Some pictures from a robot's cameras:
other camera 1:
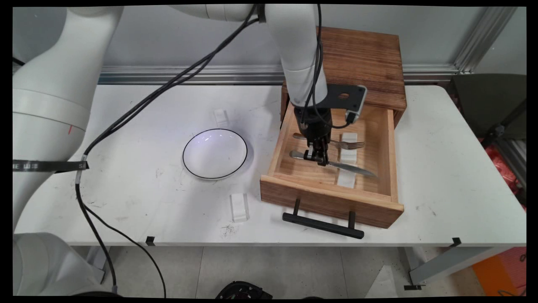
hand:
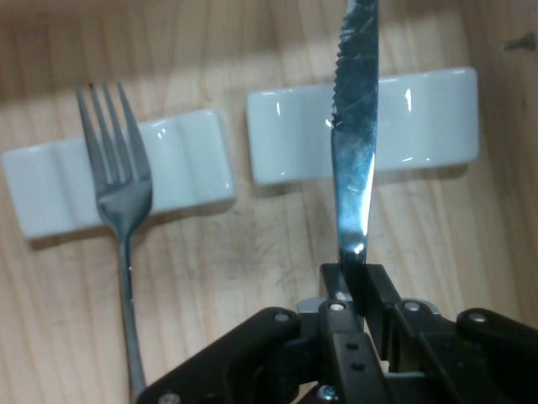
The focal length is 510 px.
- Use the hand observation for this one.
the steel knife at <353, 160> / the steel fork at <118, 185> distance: 122 mm
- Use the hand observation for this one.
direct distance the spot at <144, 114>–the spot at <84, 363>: 133 mm
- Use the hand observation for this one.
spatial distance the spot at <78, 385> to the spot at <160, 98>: 154 mm
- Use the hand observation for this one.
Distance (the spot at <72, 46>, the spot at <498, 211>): 234 mm
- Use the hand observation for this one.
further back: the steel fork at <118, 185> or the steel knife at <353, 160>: the steel fork
